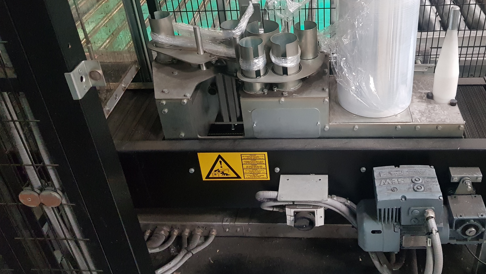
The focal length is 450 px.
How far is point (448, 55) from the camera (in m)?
1.353
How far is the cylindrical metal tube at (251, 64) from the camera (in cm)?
136.8
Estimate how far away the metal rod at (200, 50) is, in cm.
149.0
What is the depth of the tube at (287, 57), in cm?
137.5
